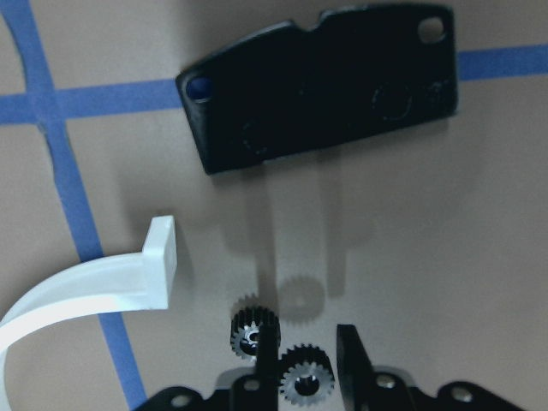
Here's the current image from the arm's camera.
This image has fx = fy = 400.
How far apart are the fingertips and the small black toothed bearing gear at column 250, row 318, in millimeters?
Roughly 27mm
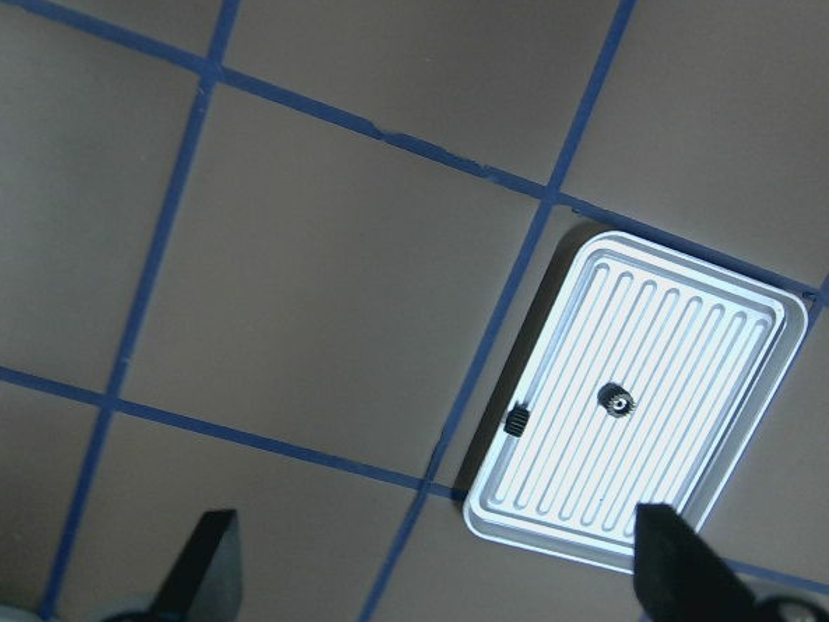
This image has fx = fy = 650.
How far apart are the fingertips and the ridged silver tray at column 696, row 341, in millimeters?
Roughly 404mm
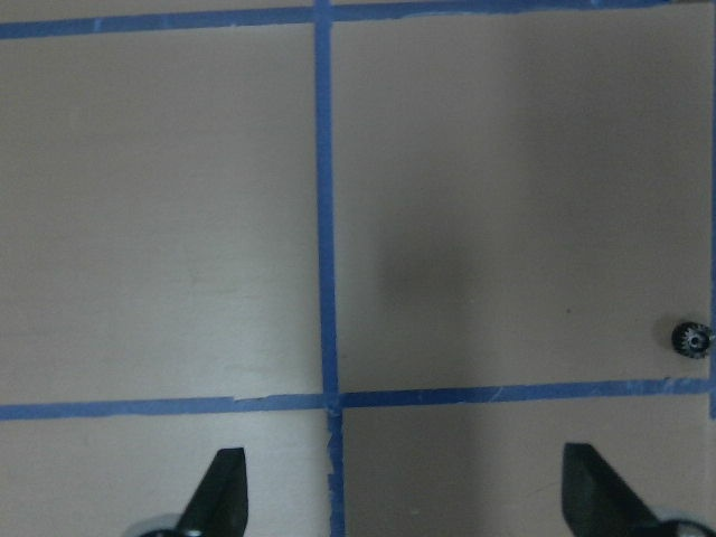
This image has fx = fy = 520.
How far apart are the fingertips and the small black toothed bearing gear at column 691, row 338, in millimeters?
Roughly 239mm
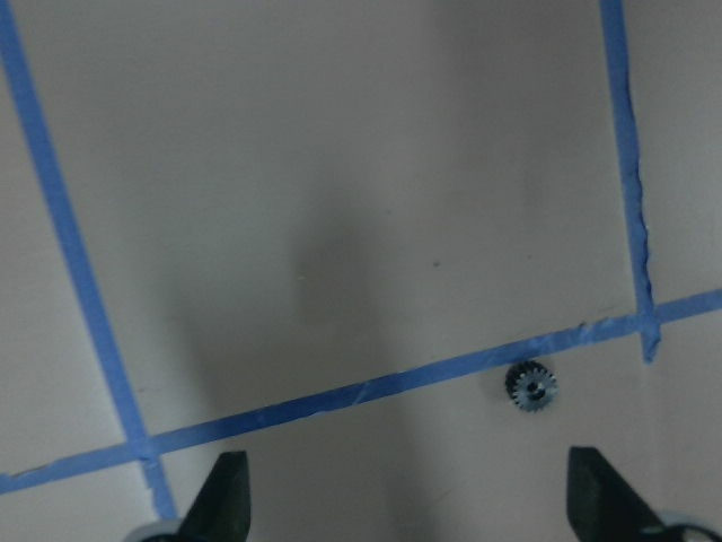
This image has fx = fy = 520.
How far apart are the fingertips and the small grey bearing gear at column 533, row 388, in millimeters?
Roughly 107mm
